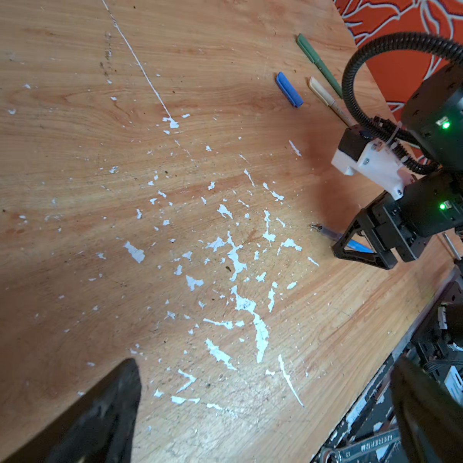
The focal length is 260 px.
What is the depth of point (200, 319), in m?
0.234
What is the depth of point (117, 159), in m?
0.242
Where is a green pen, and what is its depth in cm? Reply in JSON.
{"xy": [303, 44], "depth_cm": 49.0}
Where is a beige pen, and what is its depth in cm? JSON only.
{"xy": [314, 84], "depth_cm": 45.7}
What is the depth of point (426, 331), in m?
0.393
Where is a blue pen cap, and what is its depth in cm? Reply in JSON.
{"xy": [283, 82], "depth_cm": 40.8}
